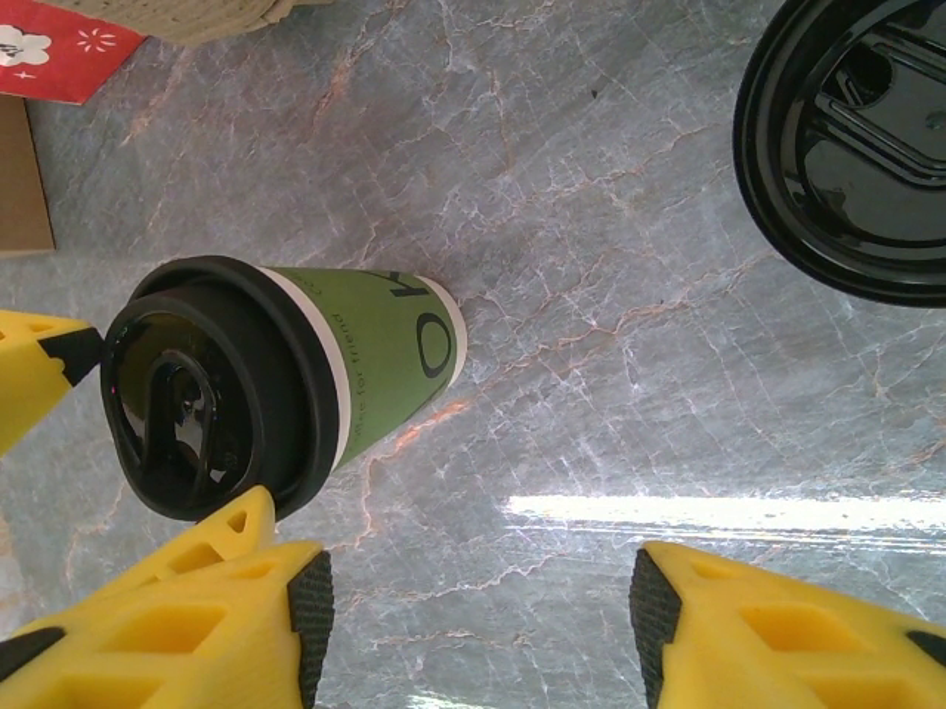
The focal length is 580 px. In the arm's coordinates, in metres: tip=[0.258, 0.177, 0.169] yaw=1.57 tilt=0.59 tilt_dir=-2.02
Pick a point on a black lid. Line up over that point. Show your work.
Black lid: at (838, 139)
Where the gripper would land: (686, 369)
Error right in the image ~ 0.042 m
Error up in the image ~ 0.077 m
Image right, in the arm's axes = (cos(yaw), sin(yaw)) = (cos(1.57), sin(1.57)) = (0.001, 1.000)
Image up, in the arm's axes = (-sin(yaw), cos(yaw)) = (-1.000, 0.001)
Move = error right * image right + error up * image up = 0.042 * (0.001, 1.000) + 0.077 * (-1.000, 0.001) = (-0.077, 0.042) m
New position = tip + move = (0.258, 0.177) + (-0.077, 0.042) = (0.181, 0.219) m
Length of the move = sqrt((-0.077)**2 + 0.042**2) = 0.088 m
Lined up to begin with (within 0.02 m)? 0.088 >= 0.02, so no
